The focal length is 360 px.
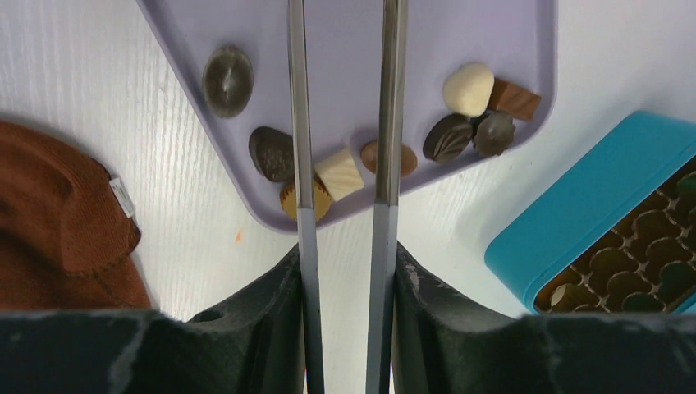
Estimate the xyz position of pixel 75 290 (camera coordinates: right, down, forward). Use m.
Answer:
(-0.171, 0.056, 0.216)

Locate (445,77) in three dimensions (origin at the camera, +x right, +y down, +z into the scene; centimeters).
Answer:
(5.8, -7.7, 22.6)

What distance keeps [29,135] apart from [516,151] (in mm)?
301

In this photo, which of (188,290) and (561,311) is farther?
(561,311)

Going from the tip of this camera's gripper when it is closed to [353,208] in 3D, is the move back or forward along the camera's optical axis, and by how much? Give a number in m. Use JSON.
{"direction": "forward", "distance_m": 0.092}

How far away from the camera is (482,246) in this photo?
1.004ft

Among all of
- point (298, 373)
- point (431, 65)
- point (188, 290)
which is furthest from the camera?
point (188, 290)

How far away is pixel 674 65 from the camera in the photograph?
0.897 feet

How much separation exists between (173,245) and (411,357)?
20.2 centimetres

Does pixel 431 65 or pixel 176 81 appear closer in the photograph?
pixel 176 81

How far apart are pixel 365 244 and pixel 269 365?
8.27 inches

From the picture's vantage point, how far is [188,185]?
0.22 m

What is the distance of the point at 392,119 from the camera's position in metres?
0.10

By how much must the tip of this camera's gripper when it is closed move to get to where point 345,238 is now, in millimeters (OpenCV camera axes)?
(-4, 11, 115)

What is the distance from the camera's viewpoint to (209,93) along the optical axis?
0.580 ft

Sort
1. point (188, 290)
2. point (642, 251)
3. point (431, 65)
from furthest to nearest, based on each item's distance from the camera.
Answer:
1. point (642, 251)
2. point (188, 290)
3. point (431, 65)

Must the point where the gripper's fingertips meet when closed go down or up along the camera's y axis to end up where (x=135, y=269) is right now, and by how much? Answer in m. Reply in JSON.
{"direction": "down", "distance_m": 0.027}

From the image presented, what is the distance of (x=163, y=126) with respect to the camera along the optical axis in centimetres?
19.8

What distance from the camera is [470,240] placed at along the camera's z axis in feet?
0.98

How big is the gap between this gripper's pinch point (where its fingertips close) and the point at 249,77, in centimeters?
10.0

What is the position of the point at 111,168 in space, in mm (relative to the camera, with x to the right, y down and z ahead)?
(-138, -17, 200)

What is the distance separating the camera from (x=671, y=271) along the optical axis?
1.045ft

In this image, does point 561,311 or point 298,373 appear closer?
point 298,373

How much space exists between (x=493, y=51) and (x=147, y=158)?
0.728 ft

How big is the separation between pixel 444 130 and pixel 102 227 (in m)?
0.21

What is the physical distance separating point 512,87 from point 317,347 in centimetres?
19.8

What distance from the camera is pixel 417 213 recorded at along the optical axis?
0.892 ft
